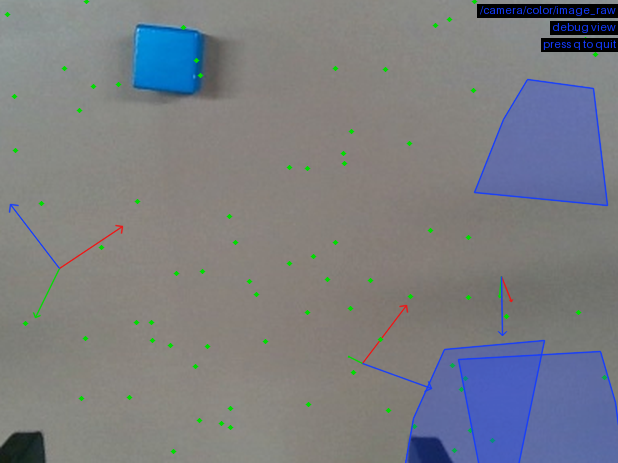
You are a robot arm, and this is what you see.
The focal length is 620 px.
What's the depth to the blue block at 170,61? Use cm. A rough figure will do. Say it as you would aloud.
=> forty-eight centimetres
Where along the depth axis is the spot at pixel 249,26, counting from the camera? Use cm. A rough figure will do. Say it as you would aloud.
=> fifty-two centimetres
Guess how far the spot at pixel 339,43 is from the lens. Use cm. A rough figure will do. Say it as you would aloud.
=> fifty-three centimetres
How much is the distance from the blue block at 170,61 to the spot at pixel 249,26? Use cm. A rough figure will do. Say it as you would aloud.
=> eight centimetres
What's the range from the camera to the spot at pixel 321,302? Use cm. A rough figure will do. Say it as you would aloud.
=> fifty-nine centimetres
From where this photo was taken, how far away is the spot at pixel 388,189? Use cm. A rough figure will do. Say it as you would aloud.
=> fifty-six centimetres
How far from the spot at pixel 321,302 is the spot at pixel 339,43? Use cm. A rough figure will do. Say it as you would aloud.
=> twenty-four centimetres
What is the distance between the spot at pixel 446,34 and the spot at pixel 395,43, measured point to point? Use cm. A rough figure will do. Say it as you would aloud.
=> four centimetres
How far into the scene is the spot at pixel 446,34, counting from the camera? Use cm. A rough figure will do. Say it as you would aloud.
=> fifty-three centimetres
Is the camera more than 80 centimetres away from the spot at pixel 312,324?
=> no
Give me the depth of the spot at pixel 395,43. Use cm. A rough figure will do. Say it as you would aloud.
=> fifty-three centimetres
